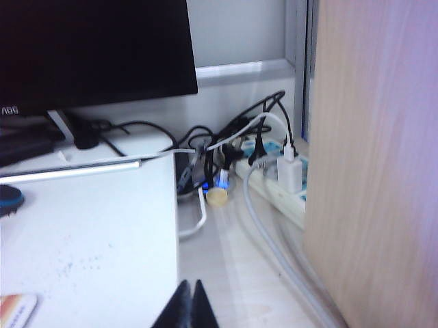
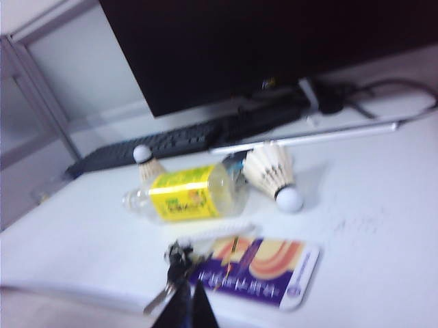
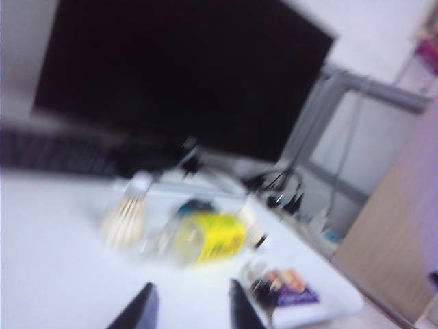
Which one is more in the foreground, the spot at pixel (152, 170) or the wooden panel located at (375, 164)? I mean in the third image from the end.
The wooden panel located at (375, 164).

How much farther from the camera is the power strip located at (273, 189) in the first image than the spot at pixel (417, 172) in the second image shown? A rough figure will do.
113 mm.

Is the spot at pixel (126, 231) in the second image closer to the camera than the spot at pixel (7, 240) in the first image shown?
No.

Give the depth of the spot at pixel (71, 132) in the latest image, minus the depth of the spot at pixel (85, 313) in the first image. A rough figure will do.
354 mm.

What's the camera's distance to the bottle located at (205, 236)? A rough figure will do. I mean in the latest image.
409 mm.

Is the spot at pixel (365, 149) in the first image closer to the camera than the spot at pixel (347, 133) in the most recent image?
Yes.

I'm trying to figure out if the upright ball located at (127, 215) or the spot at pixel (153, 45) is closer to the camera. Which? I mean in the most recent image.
The upright ball located at (127, 215).

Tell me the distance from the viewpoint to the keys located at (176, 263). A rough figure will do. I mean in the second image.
296 mm.

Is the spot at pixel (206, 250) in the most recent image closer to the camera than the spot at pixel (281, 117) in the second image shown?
Yes.

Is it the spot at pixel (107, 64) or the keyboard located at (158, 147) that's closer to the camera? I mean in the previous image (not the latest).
The keyboard located at (158, 147).

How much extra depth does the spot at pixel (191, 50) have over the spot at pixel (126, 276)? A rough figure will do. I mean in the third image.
173 mm.

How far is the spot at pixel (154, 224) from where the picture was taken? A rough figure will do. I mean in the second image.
418 mm.

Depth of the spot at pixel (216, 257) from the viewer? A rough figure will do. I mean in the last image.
442 mm.

